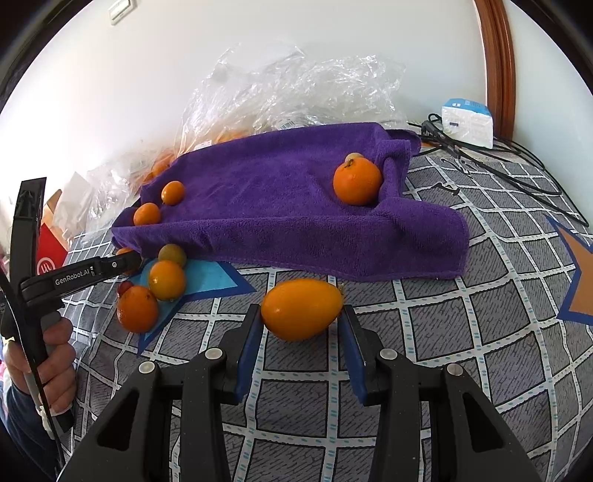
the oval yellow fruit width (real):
4 cm
